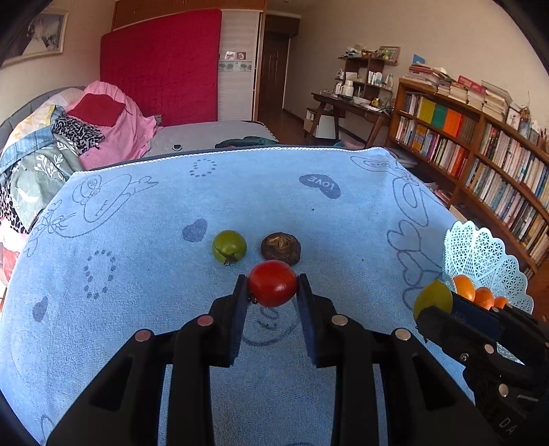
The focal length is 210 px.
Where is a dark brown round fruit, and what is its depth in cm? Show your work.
Location: (283, 246)
Edges: (261, 242), (300, 252)
Size in pixels = √((300 − 261)² + (252 − 242)²) = 40 px
True size ≈ 4.1 cm
Depth = focal length × true size ÷ size in pixels = 210 × 4.1 ÷ 40 = 21.5 cm
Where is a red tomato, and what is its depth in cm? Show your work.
Location: (271, 282)
Edges: (251, 293), (294, 272)
Size in pixels = √((294 − 251)² + (293 − 272)²) = 48 px
True size ≈ 2.7 cm
Depth = focal length × true size ÷ size in pixels = 210 × 2.7 ÷ 48 = 11.8 cm
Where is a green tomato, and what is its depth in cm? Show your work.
Location: (229, 246)
Edges: (214, 256), (243, 237)
Size in pixels = √((243 − 214)² + (256 − 237)²) = 35 px
True size ≈ 3.4 cm
Depth = focal length × true size ÷ size in pixels = 210 × 3.4 ÷ 35 = 20.4 cm
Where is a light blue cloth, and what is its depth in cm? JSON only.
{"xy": [117, 257], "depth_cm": 19.0}
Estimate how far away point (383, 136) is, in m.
1.664
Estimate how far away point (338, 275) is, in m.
0.214
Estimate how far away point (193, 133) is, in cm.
160.2
